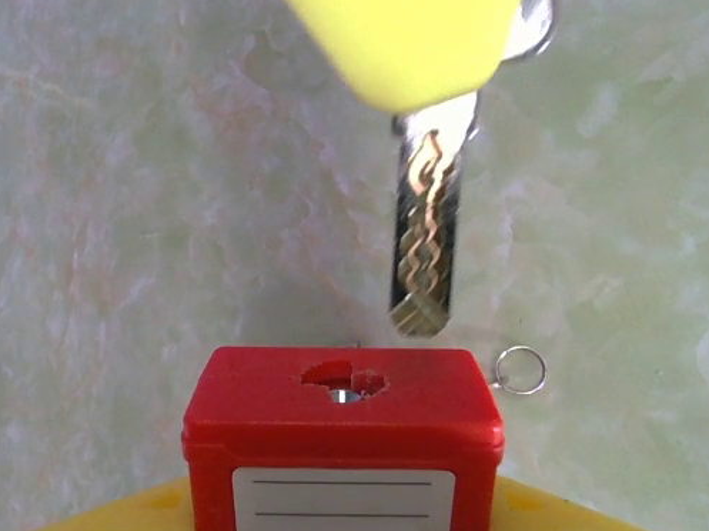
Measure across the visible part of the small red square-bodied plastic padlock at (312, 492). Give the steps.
Actual span: about 3.6 cm
Edge pixels: (193, 492), (492, 492)
Span in the image = 492 - 193 = 299 px
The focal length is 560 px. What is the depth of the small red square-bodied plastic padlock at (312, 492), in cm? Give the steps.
Distance from the camera = focal length * actual span / span in the image = 560 * 3.6 / 299 = 6.7 cm
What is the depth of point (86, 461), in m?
0.406
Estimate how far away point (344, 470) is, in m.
0.066
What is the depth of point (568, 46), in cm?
26.8
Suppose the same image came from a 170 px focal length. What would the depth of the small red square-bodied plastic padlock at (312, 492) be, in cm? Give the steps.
Distance from the camera = focal length * actual span / span in the image = 170 * 3.6 / 299 = 2.0 cm
